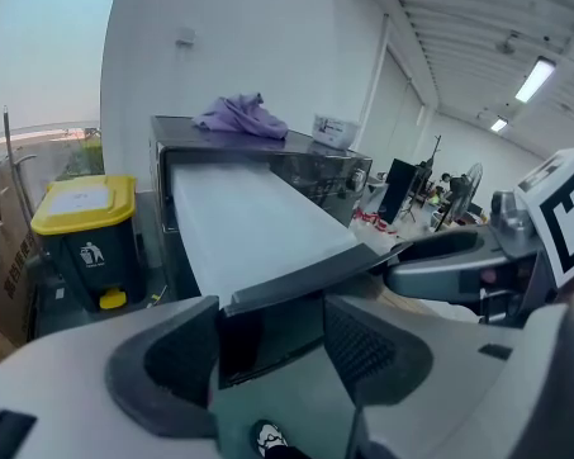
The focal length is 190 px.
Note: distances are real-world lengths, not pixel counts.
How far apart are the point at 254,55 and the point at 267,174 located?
104.7cm

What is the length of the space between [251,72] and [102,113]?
82.3 cm

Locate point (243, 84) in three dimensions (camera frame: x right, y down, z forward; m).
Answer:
(-0.235, -0.830, 0.886)

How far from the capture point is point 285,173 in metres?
0.345

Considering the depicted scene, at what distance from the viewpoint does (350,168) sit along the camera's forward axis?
480 millimetres

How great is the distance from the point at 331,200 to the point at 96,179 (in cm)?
92.3

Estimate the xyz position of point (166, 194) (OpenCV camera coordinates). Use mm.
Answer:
(-176, -48, 244)

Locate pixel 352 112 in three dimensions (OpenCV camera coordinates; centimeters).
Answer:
(72.7, -122.2, 175.8)

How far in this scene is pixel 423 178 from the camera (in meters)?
3.416

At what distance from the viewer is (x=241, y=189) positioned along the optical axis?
0.591 feet

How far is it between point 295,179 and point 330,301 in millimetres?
302

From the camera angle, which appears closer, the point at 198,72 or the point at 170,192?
the point at 170,192

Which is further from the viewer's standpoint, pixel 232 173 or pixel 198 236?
pixel 232 173

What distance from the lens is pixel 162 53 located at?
53.5 centimetres

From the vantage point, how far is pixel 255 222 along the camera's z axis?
0.149m

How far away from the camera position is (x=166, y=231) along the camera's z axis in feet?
0.877

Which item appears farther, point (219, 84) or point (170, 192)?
point (219, 84)

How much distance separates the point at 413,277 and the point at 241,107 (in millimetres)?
456

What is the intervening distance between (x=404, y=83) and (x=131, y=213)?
13.889 ft

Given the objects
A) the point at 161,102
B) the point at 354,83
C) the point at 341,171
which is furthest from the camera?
the point at 354,83

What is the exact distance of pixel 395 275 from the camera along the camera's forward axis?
0.514ft

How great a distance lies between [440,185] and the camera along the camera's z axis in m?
4.393

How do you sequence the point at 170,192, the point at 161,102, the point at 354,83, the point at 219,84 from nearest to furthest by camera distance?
1. the point at 170,192
2. the point at 161,102
3. the point at 219,84
4. the point at 354,83
